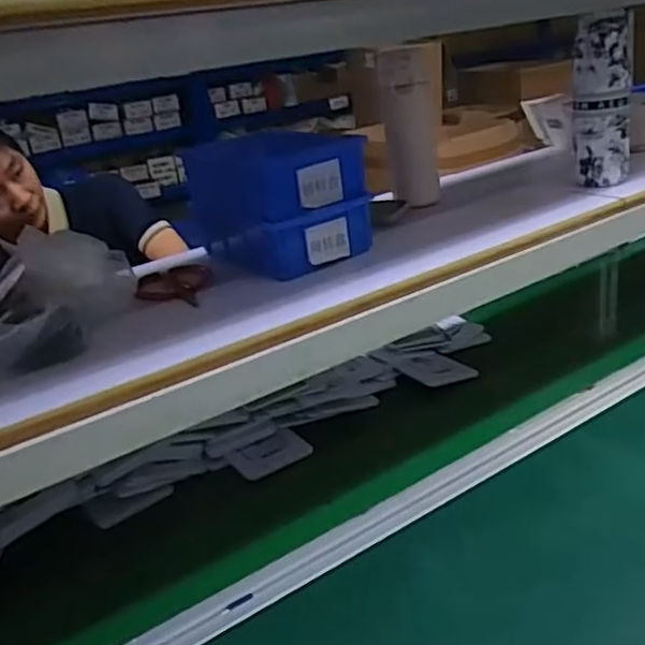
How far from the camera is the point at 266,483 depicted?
0.78 metres

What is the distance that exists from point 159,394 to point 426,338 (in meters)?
0.53

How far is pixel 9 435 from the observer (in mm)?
488

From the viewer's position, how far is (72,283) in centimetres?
54.9

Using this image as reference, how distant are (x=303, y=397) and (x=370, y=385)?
98mm

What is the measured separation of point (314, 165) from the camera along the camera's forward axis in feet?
2.18

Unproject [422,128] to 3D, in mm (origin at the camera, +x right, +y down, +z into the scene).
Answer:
(123, -238, 836)

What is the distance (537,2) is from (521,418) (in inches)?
18.78

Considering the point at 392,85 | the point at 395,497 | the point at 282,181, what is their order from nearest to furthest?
the point at 282,181 < the point at 395,497 < the point at 392,85

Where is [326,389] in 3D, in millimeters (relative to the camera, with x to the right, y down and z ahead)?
(6, 85, 877)

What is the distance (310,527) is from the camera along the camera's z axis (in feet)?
2.26

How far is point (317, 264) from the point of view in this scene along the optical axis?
697 millimetres

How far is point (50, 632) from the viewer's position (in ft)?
2.09

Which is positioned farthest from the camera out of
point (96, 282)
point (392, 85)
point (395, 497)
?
point (392, 85)

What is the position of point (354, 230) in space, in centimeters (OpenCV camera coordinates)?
(3.4, -9.6, 71.6)

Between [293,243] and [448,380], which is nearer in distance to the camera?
[293,243]

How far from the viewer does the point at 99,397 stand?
0.53 meters

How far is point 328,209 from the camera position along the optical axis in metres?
0.69

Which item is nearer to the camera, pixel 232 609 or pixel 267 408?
pixel 232 609

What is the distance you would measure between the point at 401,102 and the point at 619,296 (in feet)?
2.39

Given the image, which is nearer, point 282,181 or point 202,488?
point 282,181

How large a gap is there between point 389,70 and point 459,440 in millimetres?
443

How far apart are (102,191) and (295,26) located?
560 millimetres
